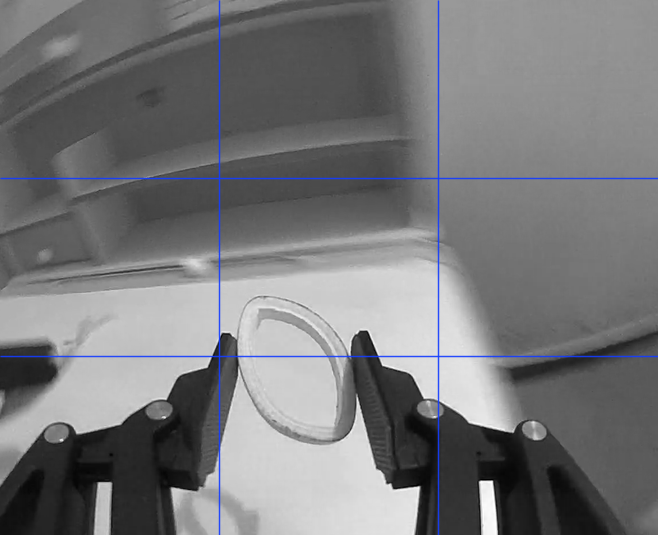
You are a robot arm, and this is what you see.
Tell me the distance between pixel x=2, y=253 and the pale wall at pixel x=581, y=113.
45.0 in
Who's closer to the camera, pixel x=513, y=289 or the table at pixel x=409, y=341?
The table at pixel x=409, y=341
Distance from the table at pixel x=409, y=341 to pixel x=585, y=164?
23.4 in
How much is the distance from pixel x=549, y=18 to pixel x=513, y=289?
22.7 in
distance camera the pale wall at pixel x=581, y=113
19.7 in
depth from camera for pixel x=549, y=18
15.9 in
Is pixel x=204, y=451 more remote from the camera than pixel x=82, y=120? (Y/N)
N
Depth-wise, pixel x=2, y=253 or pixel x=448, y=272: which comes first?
Pixel x=448, y=272
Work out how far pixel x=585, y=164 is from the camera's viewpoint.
22.0 in
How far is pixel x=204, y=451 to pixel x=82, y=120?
24.6 in
